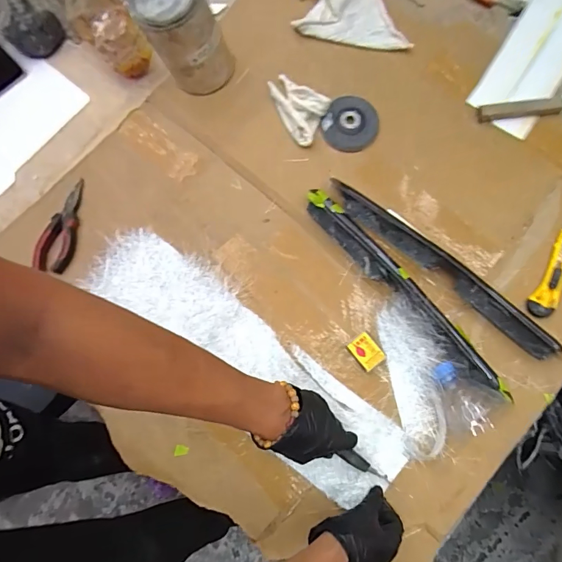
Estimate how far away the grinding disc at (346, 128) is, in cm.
65.3
